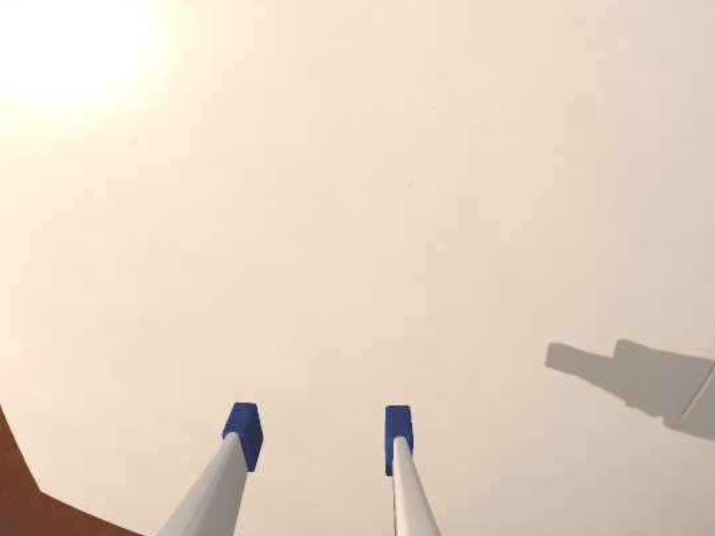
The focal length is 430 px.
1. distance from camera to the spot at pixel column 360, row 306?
The depth is 0.238 m.
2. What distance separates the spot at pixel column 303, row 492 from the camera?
Looks like 0.310 m.
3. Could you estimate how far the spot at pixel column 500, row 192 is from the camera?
0.207 m.
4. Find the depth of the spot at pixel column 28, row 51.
I'd estimate 0.190 m.
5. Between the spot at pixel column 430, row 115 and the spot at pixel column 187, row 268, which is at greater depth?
My answer is the spot at pixel column 187, row 268.
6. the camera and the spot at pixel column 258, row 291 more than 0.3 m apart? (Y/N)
N
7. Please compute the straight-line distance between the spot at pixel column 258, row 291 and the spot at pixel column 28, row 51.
About 0.215 m apart.
